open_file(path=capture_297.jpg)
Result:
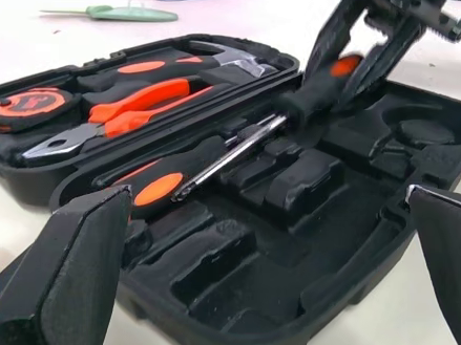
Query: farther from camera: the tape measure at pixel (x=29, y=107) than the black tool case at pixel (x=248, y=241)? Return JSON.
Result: {"answer": true}
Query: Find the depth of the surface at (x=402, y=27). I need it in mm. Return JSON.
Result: {"answer_mm": 258}
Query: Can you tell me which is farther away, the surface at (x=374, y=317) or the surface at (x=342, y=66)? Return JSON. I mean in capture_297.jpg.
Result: {"answer": "surface at (x=342, y=66)"}
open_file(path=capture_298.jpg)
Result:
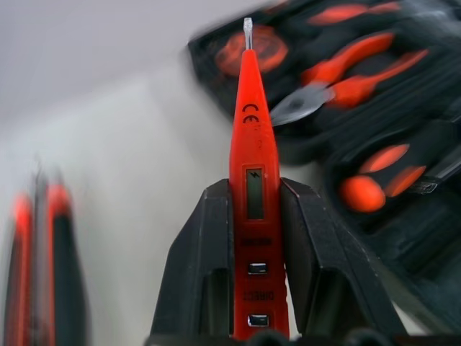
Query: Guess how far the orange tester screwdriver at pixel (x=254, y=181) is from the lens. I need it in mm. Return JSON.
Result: {"answer_mm": 87}
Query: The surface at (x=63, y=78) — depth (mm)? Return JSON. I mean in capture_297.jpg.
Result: {"answer_mm": 318}
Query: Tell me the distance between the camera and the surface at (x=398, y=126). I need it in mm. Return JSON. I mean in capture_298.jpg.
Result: {"answer_mm": 170}
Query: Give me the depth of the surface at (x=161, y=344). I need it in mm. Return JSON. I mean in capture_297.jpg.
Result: {"answer_mm": 148}
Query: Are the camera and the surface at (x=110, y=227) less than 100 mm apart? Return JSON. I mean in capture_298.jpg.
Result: {"answer": false}
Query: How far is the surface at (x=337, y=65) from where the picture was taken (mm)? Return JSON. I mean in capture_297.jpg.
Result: {"answer_mm": 282}
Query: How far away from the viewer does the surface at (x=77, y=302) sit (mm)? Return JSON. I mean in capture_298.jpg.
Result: {"answer_mm": 128}
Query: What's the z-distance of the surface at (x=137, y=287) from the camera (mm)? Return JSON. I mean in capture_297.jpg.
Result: {"answer_mm": 143}
